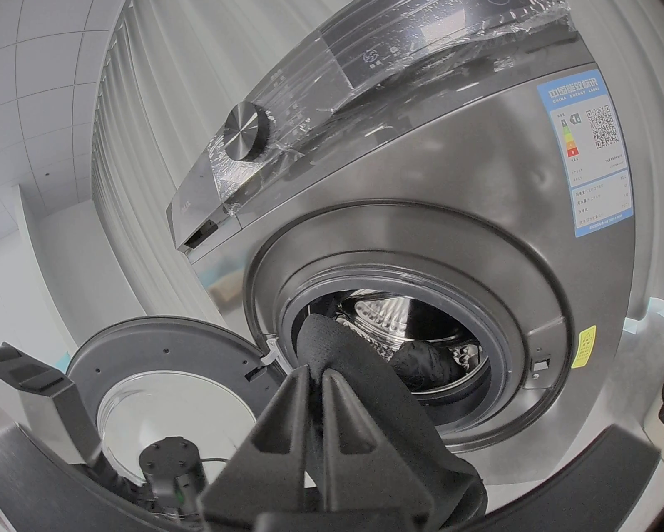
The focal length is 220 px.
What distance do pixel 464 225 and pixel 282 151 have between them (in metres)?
0.164

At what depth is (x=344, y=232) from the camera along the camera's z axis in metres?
0.206

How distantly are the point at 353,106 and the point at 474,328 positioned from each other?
0.219 meters

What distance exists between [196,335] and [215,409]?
0.126m

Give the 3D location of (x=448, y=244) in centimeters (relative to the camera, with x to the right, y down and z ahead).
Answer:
(9.7, -1.7, 16.8)

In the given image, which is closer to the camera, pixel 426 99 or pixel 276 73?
pixel 426 99

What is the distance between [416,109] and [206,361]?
1.339 feet

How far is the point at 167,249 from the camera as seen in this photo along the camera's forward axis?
1274 millimetres

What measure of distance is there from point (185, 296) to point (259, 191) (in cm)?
165.2

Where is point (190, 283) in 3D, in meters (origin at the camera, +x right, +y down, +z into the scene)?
(-0.975, 0.129, 1.309)

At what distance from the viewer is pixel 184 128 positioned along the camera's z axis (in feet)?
2.353

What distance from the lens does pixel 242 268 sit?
0.294 m

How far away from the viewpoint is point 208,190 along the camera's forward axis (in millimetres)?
245

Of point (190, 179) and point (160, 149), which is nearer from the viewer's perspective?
point (190, 179)

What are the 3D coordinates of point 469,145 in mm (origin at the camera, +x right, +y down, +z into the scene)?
(96, -81, 123)

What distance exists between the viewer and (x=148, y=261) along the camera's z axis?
1.629 m

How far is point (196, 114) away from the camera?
0.653m

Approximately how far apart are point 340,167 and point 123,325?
38.0cm

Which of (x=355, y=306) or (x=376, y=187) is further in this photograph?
(x=355, y=306)

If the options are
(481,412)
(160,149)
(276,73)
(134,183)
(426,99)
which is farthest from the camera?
(134,183)

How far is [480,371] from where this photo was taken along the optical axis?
28.2 centimetres

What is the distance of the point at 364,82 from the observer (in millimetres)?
123

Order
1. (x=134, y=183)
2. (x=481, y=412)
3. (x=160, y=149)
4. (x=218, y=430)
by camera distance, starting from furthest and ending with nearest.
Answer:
(x=134, y=183) → (x=160, y=149) → (x=218, y=430) → (x=481, y=412)
